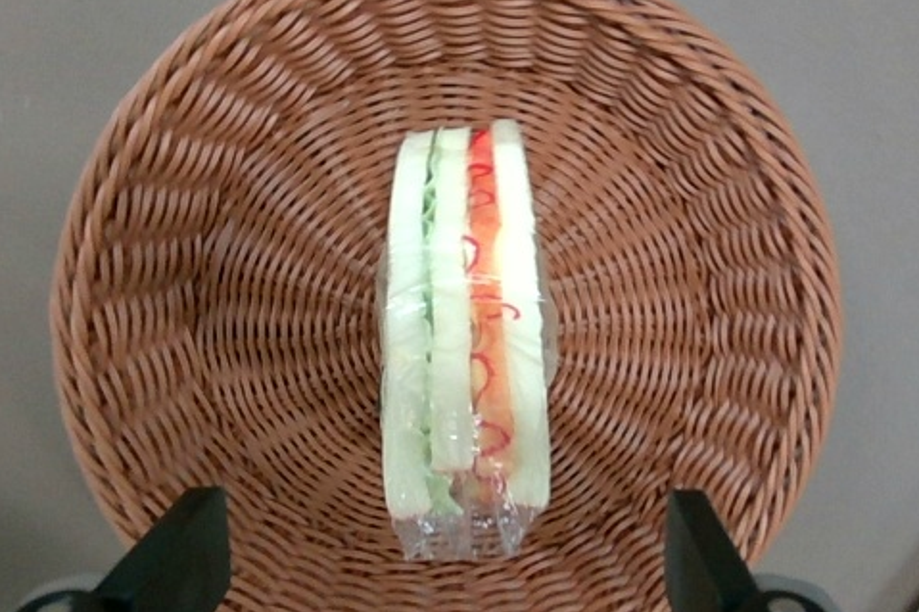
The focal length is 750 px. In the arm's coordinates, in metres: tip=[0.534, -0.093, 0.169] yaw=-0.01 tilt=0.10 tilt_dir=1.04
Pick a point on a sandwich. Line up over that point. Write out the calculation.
Sandwich: pixel (467, 350)
Going straight down, the gripper lands at: (456, 437)
Gap right in the image ≈ 0.004 m
Gap up in the image ≈ 0.021 m
Image right, in the arm's axes = (cos(yaw), sin(yaw)) = (cos(-0.01), sin(-0.01)) = (1.000, -0.010)
Image up, in the arm's axes = (-sin(yaw), cos(yaw)) = (0.010, 1.000)
Move = gap right * image right + gap up * image up = 0.004 * (1.000, -0.010) + 0.021 * (0.010, 1.000) = (0.004, 0.021) m
Goal = tip + move = (0.534, -0.093) + (0.004, 0.021) = (0.538, -0.072) m
Length of the move = sqrt(0.004^2 + 0.021^2) = 0.021 m
Lined up already (within 0.02 m)? 0.021 >= 0.02, so no
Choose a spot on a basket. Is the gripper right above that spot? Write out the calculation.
Basket: pixel (179, 196)
Going straight down, the gripper lands at: (456, 437)
Gap right in the image ≈ -0.108 m
Gap up in the image ≈ 0.070 m
Image right, in the arm's axes = (cos(yaw), sin(yaw)) = (cos(-0.01), sin(-0.01)) = (1.000, -0.010)
Image up, in the arm's axes = (-sin(yaw), cos(yaw)) = (0.010, 1.000)
Move = gap right * image right + gap up * image up = -0.108 * (1.000, -0.010) + 0.070 * (0.010, 1.000) = (-0.107, 0.071) m
Goal = tip + move = (0.534, -0.093) + (-0.107, 0.071) = (0.427, -0.022) m
Length of the move = sqrt((-0.107)^2 + 0.071^2) = 0.128 m
Lined up (within 0.02 m)? 0.128 >= 0.02, so no
